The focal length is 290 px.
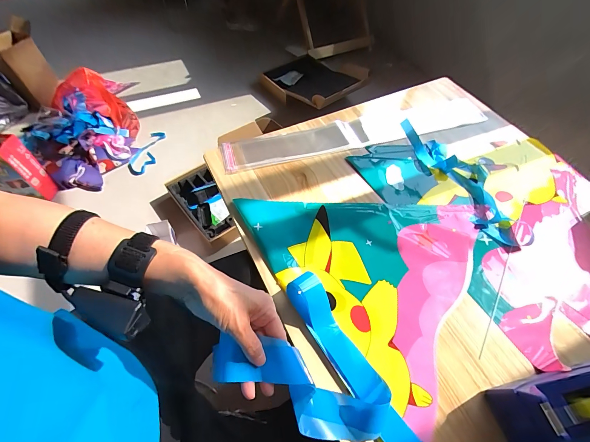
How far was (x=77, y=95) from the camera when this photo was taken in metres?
1.411

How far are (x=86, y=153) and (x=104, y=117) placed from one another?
0.220 metres

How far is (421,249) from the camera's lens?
561mm

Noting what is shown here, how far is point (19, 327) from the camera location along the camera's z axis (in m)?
0.253

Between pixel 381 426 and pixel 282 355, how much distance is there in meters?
0.198

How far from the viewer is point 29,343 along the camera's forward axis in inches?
10.11

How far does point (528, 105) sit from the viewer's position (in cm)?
142.4

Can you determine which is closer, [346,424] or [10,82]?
[346,424]

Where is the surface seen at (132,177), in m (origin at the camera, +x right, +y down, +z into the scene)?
(-0.758, -0.206, 1.358)

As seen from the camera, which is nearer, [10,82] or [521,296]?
[521,296]

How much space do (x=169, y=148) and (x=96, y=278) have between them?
1.329 meters

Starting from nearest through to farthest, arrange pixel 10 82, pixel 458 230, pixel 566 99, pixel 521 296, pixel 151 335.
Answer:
1. pixel 151 335
2. pixel 521 296
3. pixel 458 230
4. pixel 566 99
5. pixel 10 82

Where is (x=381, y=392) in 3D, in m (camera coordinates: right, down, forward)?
(0.122, 0.242, 0.410)

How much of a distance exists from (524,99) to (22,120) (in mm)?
2516

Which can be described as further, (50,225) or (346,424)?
(346,424)

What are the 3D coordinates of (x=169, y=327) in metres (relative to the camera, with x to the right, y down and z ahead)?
(-0.201, 0.171, 0.466)

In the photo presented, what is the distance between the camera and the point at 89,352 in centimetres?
34.4

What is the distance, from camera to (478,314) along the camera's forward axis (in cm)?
49.8

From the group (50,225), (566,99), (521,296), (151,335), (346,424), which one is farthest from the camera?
(566,99)

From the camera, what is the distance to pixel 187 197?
1.216m

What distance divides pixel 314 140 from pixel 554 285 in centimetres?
56.1

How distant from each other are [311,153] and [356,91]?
101.4cm

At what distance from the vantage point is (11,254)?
0.264 m
